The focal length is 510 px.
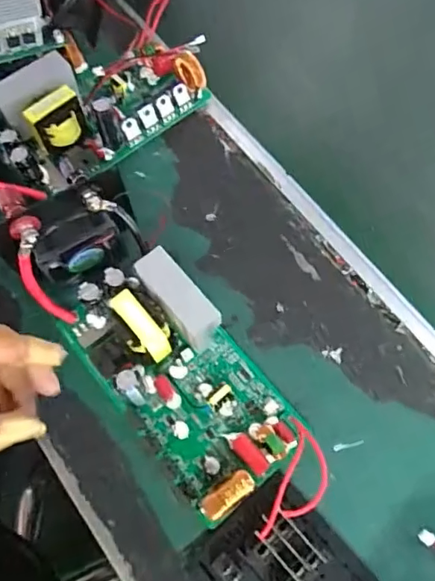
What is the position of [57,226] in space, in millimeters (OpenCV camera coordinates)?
(-114, -46, 366)

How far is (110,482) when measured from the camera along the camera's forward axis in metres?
0.362

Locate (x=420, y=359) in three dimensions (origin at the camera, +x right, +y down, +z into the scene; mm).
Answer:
(159, 54, 398)

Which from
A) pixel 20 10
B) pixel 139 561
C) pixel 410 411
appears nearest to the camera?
pixel 139 561

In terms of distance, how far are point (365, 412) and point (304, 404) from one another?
0.045 meters

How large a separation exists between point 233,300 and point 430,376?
0.163 m

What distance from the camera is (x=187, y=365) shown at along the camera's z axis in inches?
15.24

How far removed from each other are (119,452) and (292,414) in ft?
0.412

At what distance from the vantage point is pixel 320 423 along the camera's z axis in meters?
0.380

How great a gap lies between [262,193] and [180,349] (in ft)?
0.511

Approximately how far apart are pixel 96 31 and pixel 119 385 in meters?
0.324

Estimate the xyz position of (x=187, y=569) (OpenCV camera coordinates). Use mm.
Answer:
(-19, 182, 342)

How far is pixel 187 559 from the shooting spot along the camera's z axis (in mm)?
344

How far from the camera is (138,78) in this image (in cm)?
48.3

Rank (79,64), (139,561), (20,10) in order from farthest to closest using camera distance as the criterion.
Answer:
(79,64)
(20,10)
(139,561)

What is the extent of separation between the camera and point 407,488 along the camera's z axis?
35.8cm

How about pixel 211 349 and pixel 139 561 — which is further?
pixel 211 349

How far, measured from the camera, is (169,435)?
370 mm

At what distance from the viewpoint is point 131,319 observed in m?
0.349

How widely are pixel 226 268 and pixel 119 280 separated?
86 mm

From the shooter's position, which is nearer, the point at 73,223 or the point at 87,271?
the point at 73,223

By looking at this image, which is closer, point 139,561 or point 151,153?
point 139,561

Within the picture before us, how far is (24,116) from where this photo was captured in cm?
41.9
